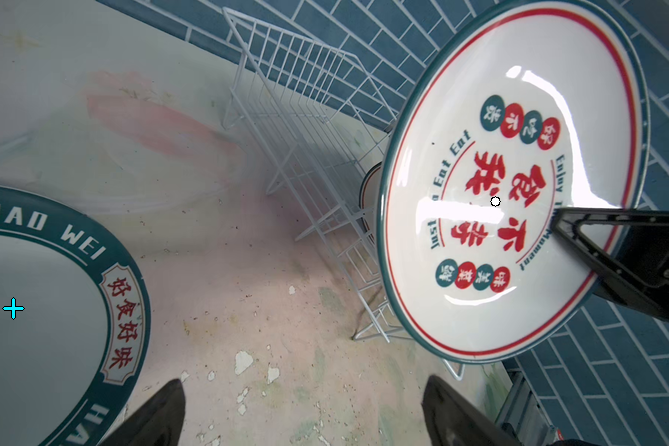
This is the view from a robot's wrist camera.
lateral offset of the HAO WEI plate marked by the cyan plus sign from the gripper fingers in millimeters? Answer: 181 mm left.
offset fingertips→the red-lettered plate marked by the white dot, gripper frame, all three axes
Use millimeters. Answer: 124 mm right, then 39 mm up, then 90 mm forward.
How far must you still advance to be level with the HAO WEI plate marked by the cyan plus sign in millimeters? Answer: 65 mm.
